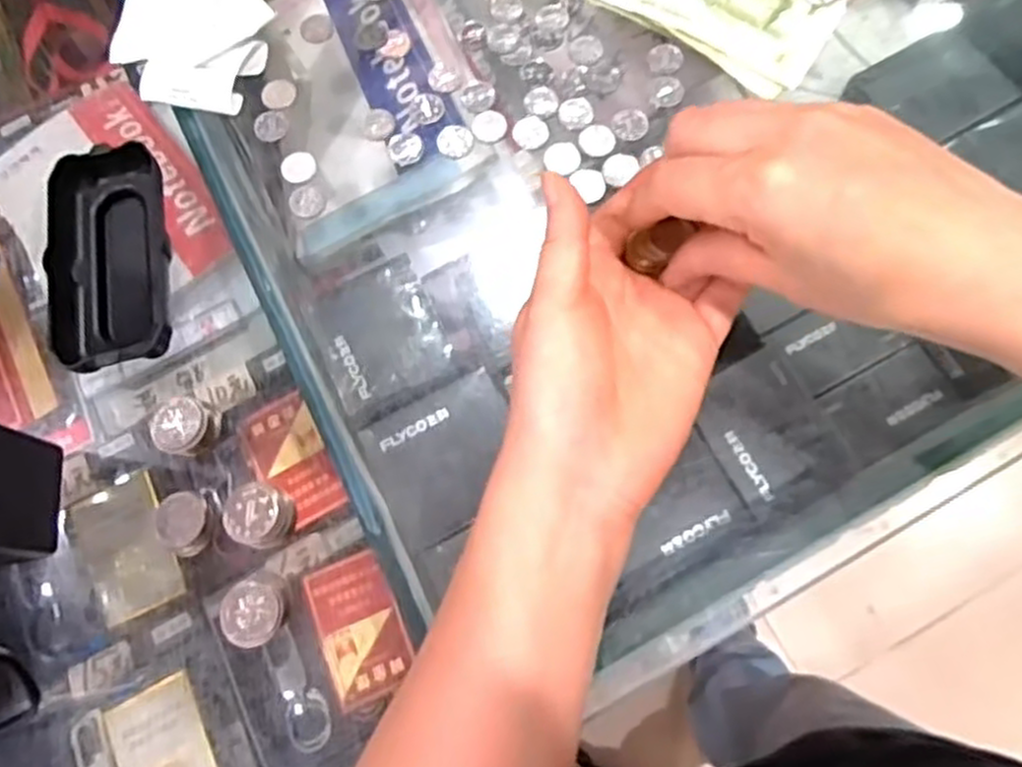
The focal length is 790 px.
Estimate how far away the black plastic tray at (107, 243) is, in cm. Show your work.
Edge pixels: (95, 149), (112, 366)
Real size ≈ 10.4 cm
Apparent size = √((112 − 95)² + (366 − 149)²) = 218 px
Distance = focal length × real size / apparent size = 790 × 10.4 / 218 = 37.7 cm
